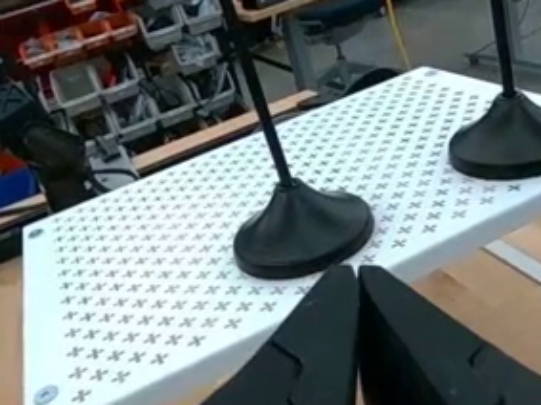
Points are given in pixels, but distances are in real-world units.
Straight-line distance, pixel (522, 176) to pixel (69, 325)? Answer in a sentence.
As the crow flies, pixel (522, 176) to pixel (69, 325) is 22.5 cm.
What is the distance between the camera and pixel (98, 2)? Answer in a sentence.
Seen from the camera, pixel (98, 2) lies at a depth of 226.8 cm.
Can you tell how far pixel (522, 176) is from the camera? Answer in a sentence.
The photo places pixel (522, 176) at a depth of 29.3 cm.
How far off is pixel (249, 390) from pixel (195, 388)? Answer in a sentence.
Measured point to point, pixel (195, 388) and pixel (249, 390) are 19.0 cm apart.
